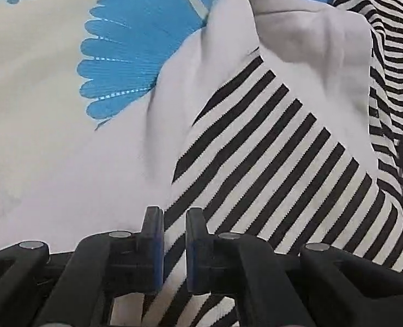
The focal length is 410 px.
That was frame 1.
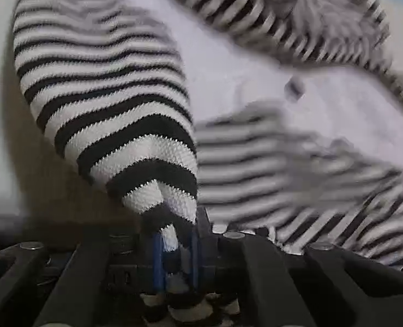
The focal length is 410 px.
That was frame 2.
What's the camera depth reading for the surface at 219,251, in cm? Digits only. 10.9
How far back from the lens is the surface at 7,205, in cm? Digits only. 23.4
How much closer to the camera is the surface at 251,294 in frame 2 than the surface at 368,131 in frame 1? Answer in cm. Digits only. 26.5
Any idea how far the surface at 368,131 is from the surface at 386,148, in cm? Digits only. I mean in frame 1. 2.4
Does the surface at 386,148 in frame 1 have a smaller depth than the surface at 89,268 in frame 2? No
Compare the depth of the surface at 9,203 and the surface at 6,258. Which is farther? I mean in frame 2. surface at 9,203
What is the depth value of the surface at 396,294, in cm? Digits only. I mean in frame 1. 7.4
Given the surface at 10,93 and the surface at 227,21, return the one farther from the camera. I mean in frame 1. surface at 227,21
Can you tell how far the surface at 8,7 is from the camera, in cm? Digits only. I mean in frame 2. 25.9
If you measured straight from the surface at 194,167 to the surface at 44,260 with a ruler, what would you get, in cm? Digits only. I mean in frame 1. 16.7
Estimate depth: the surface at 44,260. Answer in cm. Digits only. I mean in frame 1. 8.9
